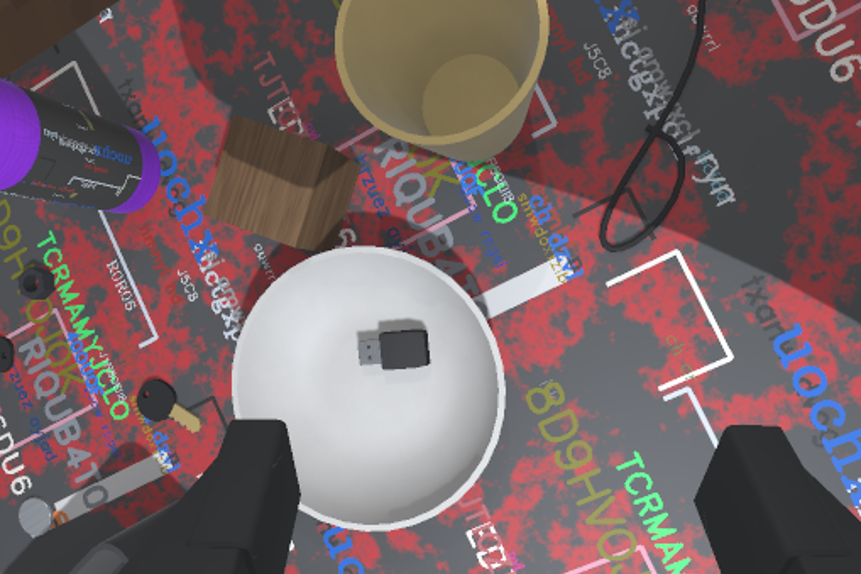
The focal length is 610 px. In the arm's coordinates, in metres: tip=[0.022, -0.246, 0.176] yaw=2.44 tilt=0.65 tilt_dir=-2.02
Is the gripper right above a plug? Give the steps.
Plug: pixel (396, 349)
Where the gripper would land if lowered straight down: (538, 345)
Error right in the image ≈ -0.066 m
Error up in the image ≈ -0.002 m
Image right, in the arm's axes = (cos(yaw), sin(yaw)) = (cos(2.44), sin(2.44)) = (-0.764, 0.645)
Image up, in the arm's axes = (-sin(yaw), cos(yaw)) = (-0.645, -0.764)
Move = error right · image right + error up · image up = -0.066 · (-0.764, 0.645) + (-0.002) · (-0.645, -0.764) = (0.052, -0.041) m
Goal = tip + move = (0.022, -0.246) + (0.052, -0.041) = (0.074, -0.287) m
Distance to move = √(0.052² + (-0.041)²) = 0.066 m
Lined up (within 0.02 m)? 0.066 ≥ 0.02, so no
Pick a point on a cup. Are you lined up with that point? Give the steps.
Cup: pixel (444, 70)
Where the gripper would land if lowered straight down: (538, 345)
Error right in the image ≈ -0.047 m
Error up in the image ≈ 0.133 m
Image right, in the arm's axes = (cos(yaw), sin(yaw)) = (cos(2.44), sin(2.44)) = (-0.764, 0.645)
Image up, in the arm's axes = (-sin(yaw), cos(yaw)) = (-0.645, -0.764)
Move = error right · image right + error up · image up = -0.047 · (-0.764, 0.645) + 0.133 · (-0.645, -0.764) = (-0.050, -0.132) m
Goal = tip + move = (0.022, -0.246) + (-0.050, -0.132) = (-0.028, -0.378) m
Distance to move = √((-0.050)² + (-0.132)²) = 0.141 m
Lined up (within 0.02 m)? 0.141 ≥ 0.02, so no
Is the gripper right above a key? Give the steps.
Key: pixel (164, 405)
Where the gripper would land if lowered straight down: (538, 345)
Error right in the image ≈ -0.200 m
Error up in the image ≈ -0.038 m
Image right, in the arm's axes = (cos(yaw), sin(yaw)) = (cos(2.44), sin(2.44)) = (-0.764, 0.645)
Image up, in the arm's axes = (-sin(yaw), cos(yaw)) = (-0.645, -0.764)
Move = error right · image right + error up · image up = -0.200 · (-0.764, 0.645) + (-0.038) · (-0.645, -0.764) = (0.177, -0.100) m
Goal = tip + move = (0.022, -0.246) + (0.177, -0.100) = (0.199, -0.346) m
Distance to move = √(0.177² + (-0.100)²) = 0.203 m
Lined up (within 0.02 m)? 0.203 ≥ 0.02, so no
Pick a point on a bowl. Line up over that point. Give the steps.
Bowl: pixel (371, 413)
Where the gripper would land if lowered straight down: (538, 345)
Error right in the image ≈ -0.082 m
Error up in the image ≈ -0.036 m
Image right, in the arm's axes = (cos(yaw), sin(yaw)) = (cos(2.44), sin(2.44)) = (-0.764, 0.645)
Image up, in the arm's axes = (-sin(yaw), cos(yaw)) = (-0.645, -0.764)
Move = error right · image right + error up · image up = -0.082 · (-0.764, 0.645) + (-0.036) · (-0.645, -0.764) = (0.086, -0.025) m
Goal = tip + move = (0.022, -0.246) + (0.086, -0.025) = (0.108, -0.271) m
Distance to move = √(0.086² + (-0.025)²) = 0.090 m
Already lined up (within 0.02 m)? 0.090 ≥ 0.02, so no
